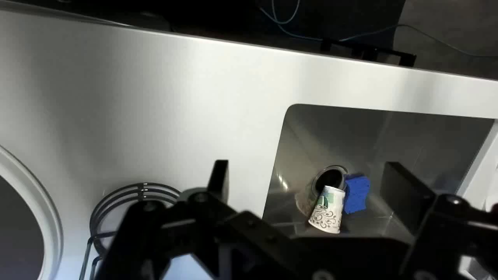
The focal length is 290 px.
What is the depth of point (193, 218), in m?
0.109
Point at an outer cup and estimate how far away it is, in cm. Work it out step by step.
Location: (324, 220)
Edge pixels: (316, 204), (341, 213)
Size in pixels = sqrt((341 - 316)^2 + (213 - 204)^2) = 27 px
Actual size: about 7.4 cm
Depth = focal length * actual size / size in pixels = 290 * 7.4 / 27 = 79.5 cm
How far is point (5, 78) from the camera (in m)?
0.338
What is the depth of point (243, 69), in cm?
41.9
